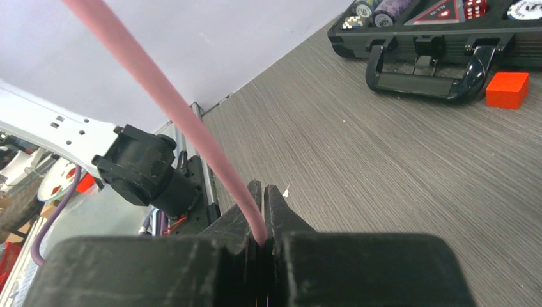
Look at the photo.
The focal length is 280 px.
Input: To place the small orange cube near x=507, y=89 at the black case near x=479, y=41, would a person move it down or up in the picture?
Output: Up
Input: Alignment check: must the small orange cube near x=507, y=89 move left or right in the picture to be in line with the fixed gripper?
Output: Left
Input: In this photo, is the gripper on the left or the right side of the black case near x=479, y=41?
Output: Left
